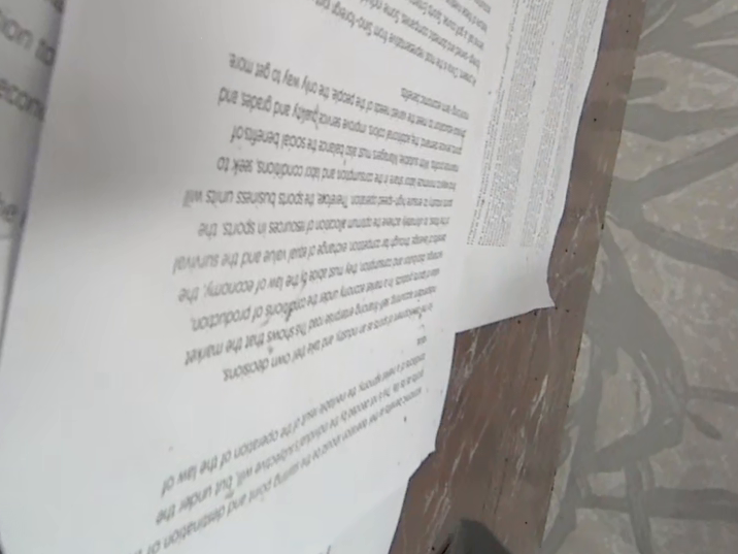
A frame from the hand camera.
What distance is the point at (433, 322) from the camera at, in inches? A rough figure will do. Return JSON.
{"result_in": 10}
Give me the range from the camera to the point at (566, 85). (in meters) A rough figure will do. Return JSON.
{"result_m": 0.39}
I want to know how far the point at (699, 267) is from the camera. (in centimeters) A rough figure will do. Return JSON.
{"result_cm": 72}
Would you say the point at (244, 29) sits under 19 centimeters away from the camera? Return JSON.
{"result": true}
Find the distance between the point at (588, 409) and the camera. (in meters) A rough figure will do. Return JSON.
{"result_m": 0.77}
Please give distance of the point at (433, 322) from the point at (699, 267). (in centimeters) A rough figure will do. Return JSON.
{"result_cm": 53}
